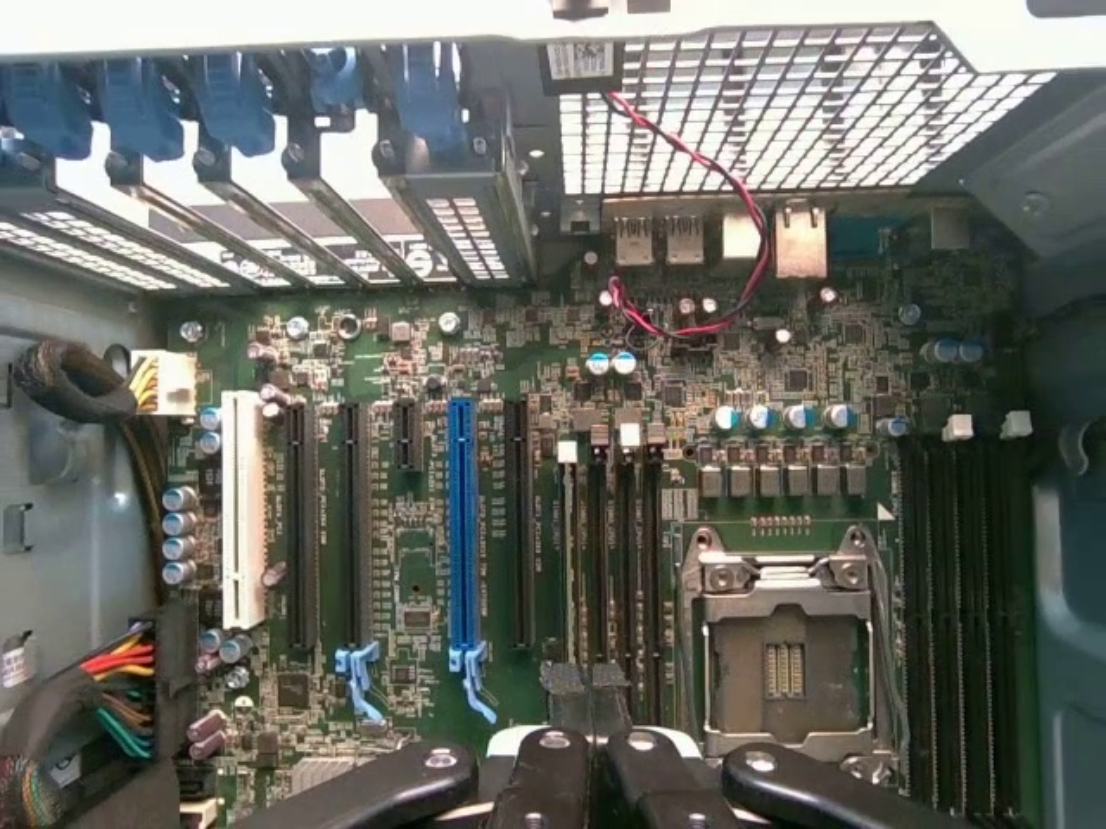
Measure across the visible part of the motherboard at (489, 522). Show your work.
True size ≈ 27.2 cm
Edge pixels: (179, 529), (912, 513)
Size in pixels = sqrt((912 - 179)^2 + (529 - 513)^2) = 733 px
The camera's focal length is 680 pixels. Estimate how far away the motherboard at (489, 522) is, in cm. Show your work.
Depth = focal length * true size / size in pixels = 680 * 27.2 / 733 = 25.2 cm
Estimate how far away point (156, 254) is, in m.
0.208
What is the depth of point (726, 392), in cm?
25.3
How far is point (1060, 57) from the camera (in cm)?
11.8
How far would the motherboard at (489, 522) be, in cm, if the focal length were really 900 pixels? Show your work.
Depth = focal length * true size / size in pixels = 900 * 27.2 / 733 = 33.4 cm
